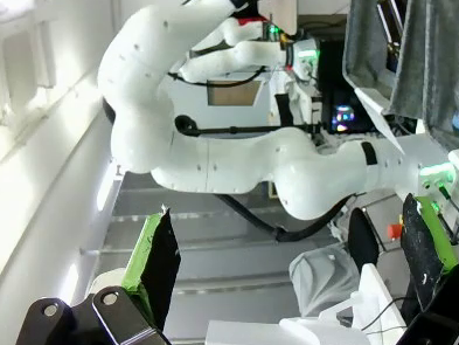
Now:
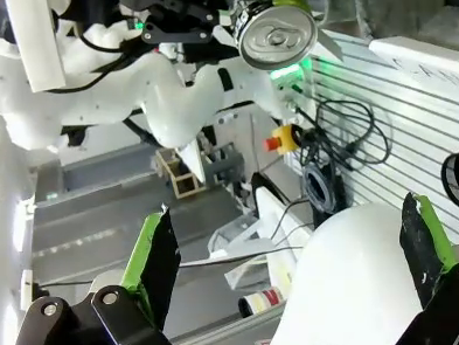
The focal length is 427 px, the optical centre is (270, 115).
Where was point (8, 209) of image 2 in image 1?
[99, 167]
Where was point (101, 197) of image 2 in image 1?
hidden
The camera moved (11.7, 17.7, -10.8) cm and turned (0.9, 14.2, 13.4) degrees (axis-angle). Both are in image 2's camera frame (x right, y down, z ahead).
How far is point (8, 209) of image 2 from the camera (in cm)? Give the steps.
In image 1: (99, 167)
Lens distortion: too large to triangulate
Estimated depth ≈ 384.4 cm
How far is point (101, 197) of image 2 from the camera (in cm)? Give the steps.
In image 1: hidden, so can't triangulate
Estimated depth ≈ 505.8 cm
